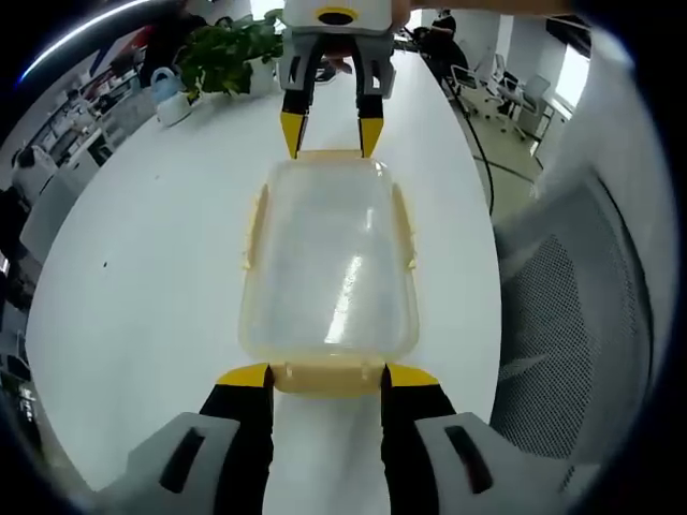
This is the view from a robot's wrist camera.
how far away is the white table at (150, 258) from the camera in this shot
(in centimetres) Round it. 25 cm.
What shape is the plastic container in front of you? Rectangular with rounded corners
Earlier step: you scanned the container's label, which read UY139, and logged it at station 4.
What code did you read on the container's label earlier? UY139
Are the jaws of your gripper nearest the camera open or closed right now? Partly open, gripping the container
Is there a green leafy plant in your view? Yes
